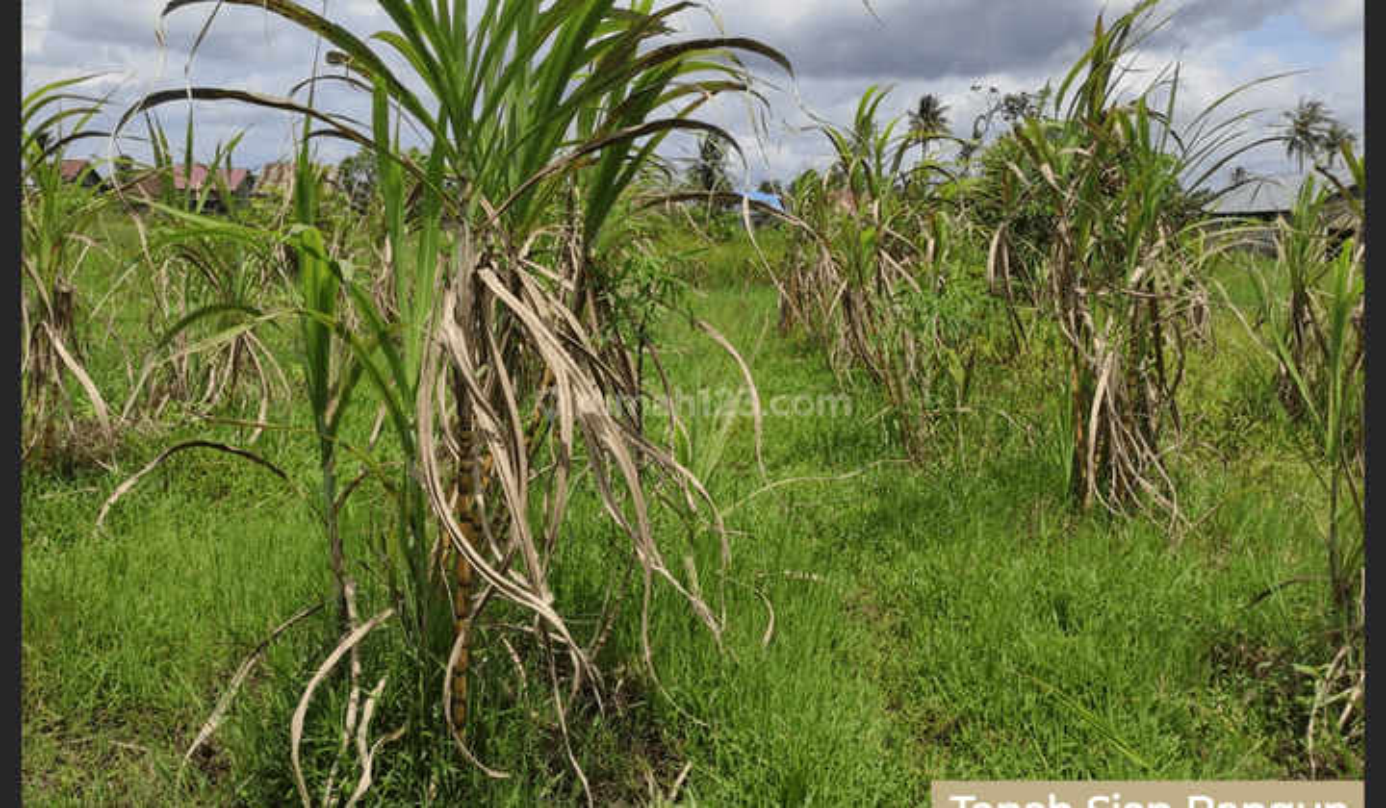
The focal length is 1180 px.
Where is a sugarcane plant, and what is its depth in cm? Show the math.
Pixel: (1329, 410)
Edges: (1346, 145), (1358, 757)
Apparent size = √((1358 - 1346)² + (757 - 145)²) = 612 px
Actual size ≈ 200.0 cm
Distance from the camera = focal length × actual size / apparent size = 1180 × 200.0 / 612 = 385.6 cm
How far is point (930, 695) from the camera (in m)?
4.166
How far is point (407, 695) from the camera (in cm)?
345.3
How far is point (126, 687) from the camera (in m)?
4.116
